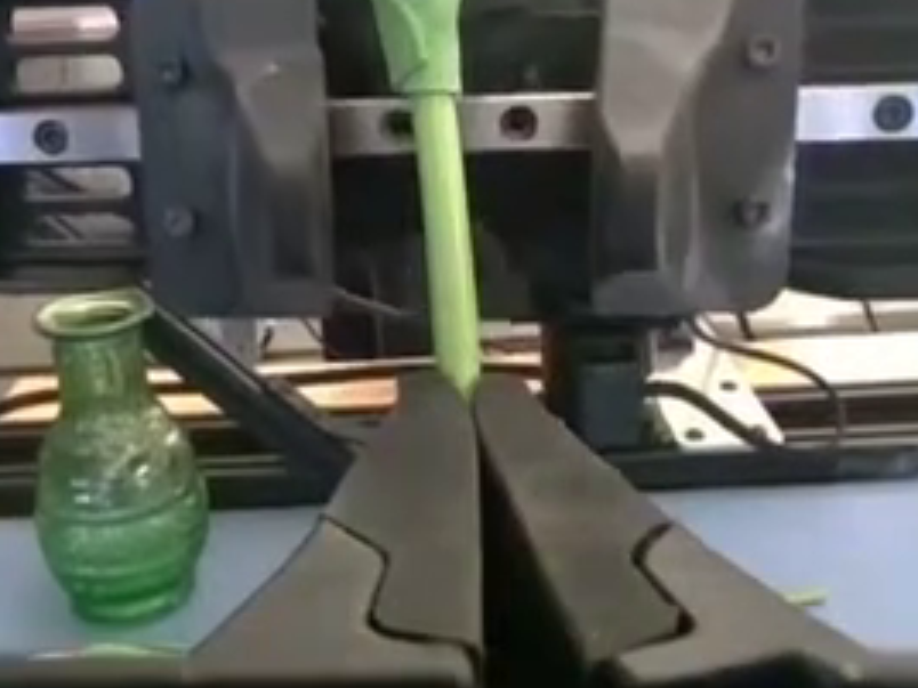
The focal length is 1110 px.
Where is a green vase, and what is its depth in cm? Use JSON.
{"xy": [121, 494], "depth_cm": 45.0}
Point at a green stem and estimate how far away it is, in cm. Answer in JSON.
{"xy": [440, 166], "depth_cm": 11.8}
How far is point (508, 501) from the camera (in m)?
0.08
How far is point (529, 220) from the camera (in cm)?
18.7
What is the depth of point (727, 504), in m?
0.52
